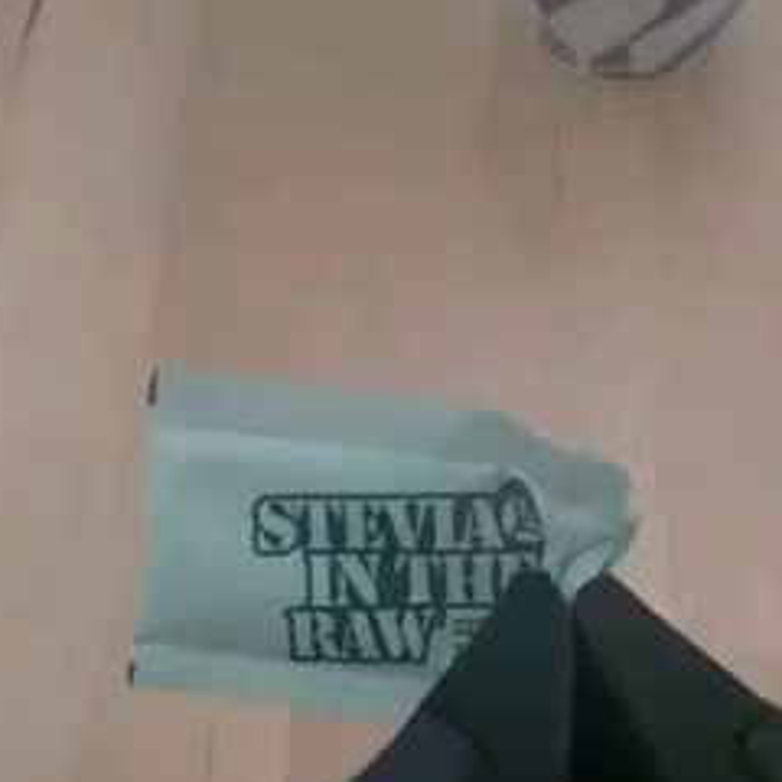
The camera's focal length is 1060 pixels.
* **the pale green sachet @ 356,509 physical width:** 0.044 meters
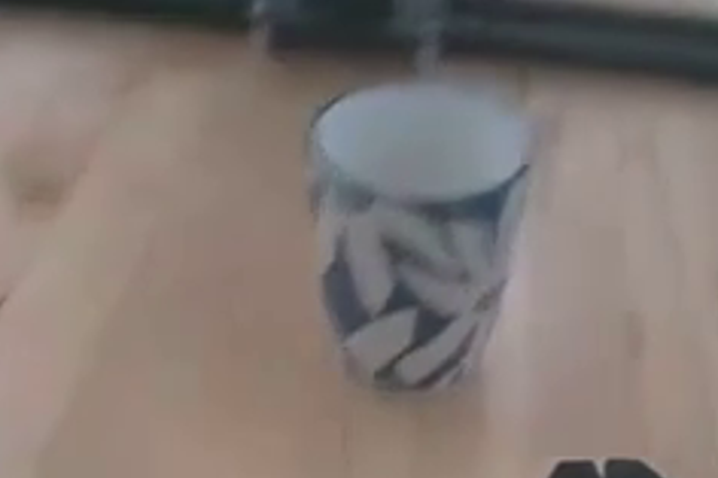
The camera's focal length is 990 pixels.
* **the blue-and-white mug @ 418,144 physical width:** 0.074 meters
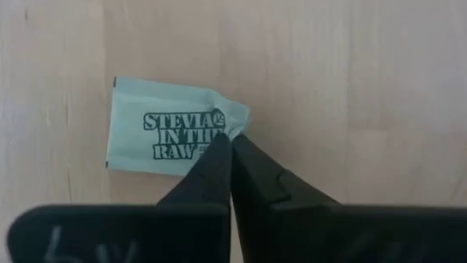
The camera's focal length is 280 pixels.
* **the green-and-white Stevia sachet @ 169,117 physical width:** 0.032 meters
